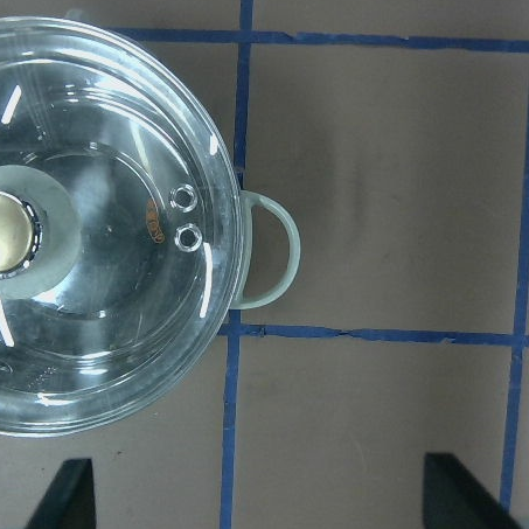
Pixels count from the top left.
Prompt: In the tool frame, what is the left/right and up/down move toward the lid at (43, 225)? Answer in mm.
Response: Left by 96 mm and up by 71 mm.

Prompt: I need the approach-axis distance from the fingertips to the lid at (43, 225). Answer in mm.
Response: Approximately 112 mm.

